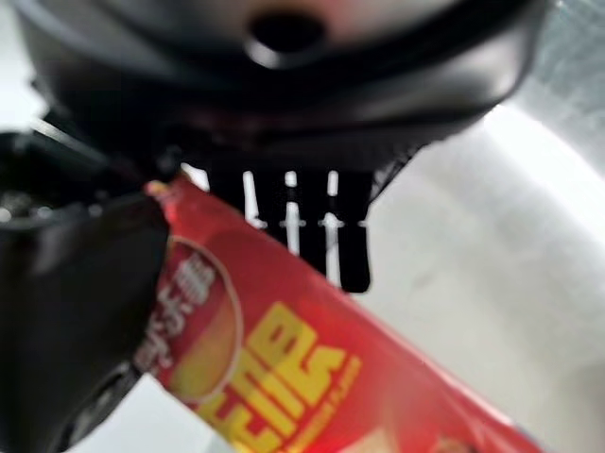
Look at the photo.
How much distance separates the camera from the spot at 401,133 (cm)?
6.1 centimeters
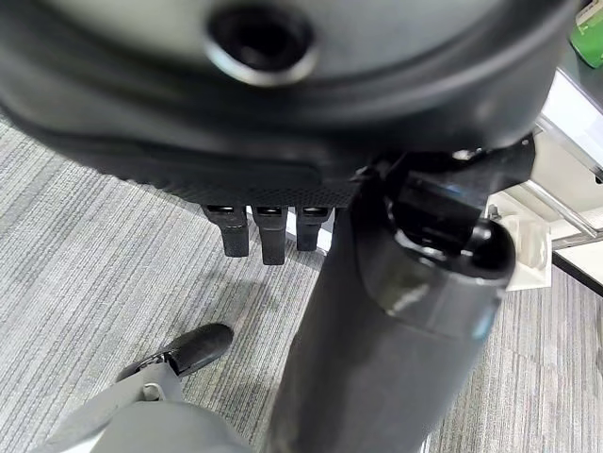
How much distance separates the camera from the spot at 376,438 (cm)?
8.6 centimeters
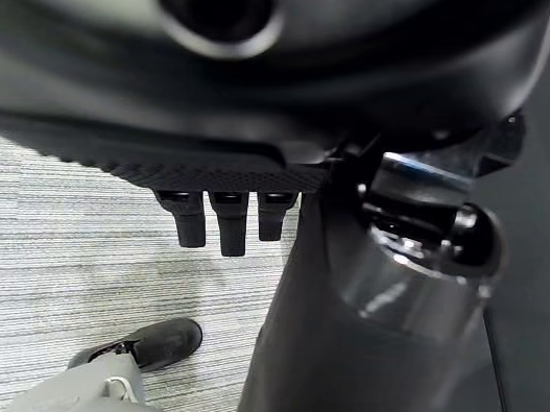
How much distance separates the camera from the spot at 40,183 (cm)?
52.4 centimeters
